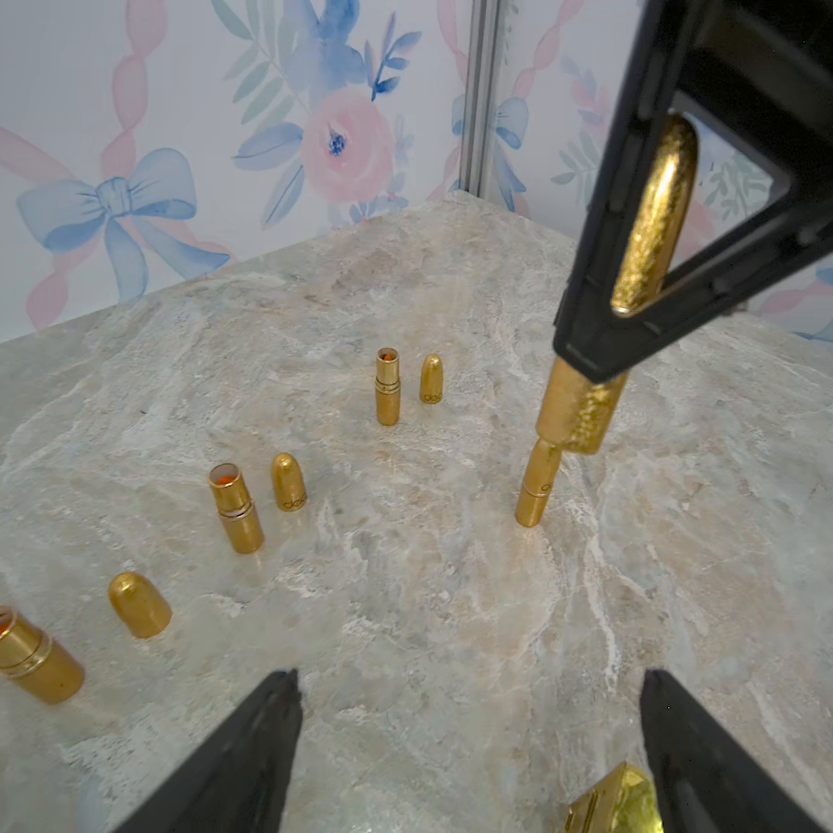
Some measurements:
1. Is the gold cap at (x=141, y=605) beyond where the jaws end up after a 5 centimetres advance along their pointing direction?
yes
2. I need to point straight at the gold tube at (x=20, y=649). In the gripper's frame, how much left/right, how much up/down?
Move 18.9 centimetres left and 7.9 centimetres down.
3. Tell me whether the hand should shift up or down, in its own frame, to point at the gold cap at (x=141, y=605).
It's down.
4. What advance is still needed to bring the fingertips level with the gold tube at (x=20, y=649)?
7.2 centimetres in the pointing direction.
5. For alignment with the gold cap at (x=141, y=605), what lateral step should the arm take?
Roughly 16.6 centimetres left.
